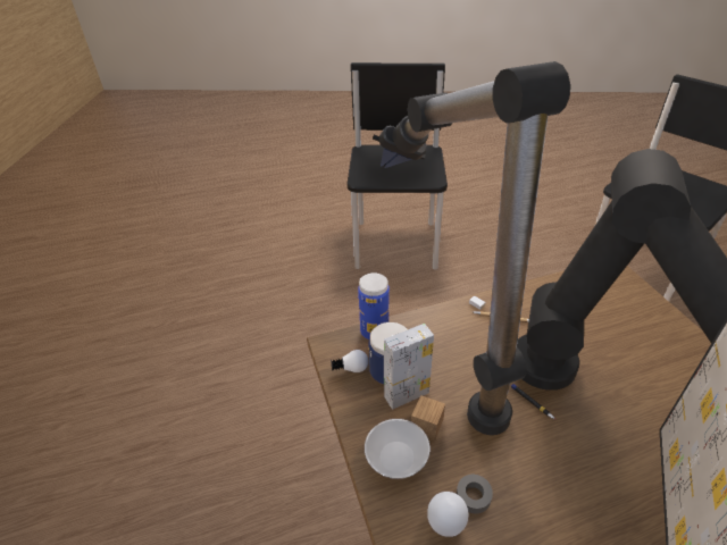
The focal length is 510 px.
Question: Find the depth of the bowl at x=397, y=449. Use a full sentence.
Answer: The distance between the lens and the bowl at x=397, y=449 is 94.8 cm.

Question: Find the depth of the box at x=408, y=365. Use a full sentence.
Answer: The distance between the lens and the box at x=408, y=365 is 95.3 cm.

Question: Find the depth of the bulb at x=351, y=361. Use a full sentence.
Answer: The distance between the lens and the bulb at x=351, y=361 is 106.9 cm.

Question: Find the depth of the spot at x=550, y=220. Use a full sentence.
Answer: The distance between the lens and the spot at x=550, y=220 is 275.0 cm.

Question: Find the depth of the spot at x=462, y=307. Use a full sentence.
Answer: The distance between the lens and the spot at x=462, y=307 is 124.0 cm.

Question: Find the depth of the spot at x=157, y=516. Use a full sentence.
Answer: The distance between the lens and the spot at x=157, y=516 is 159.5 cm.

